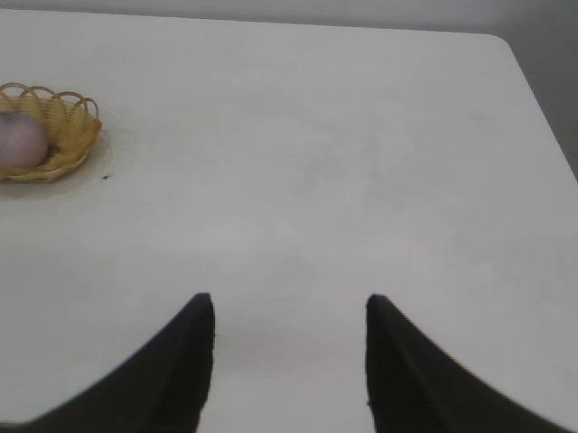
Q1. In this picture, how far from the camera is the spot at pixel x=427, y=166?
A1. 49.2cm.

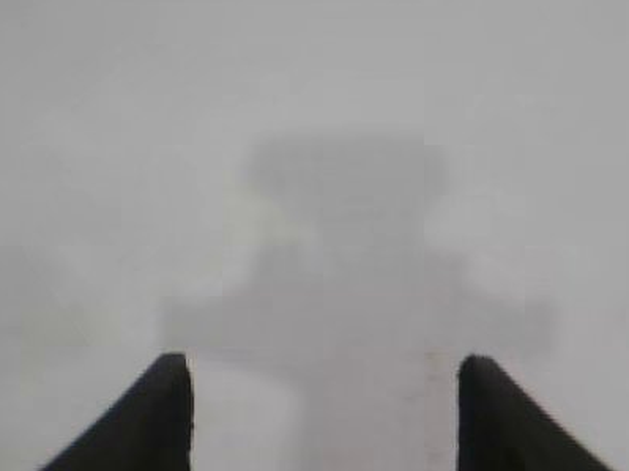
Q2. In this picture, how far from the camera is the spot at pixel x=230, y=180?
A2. 39.6cm.

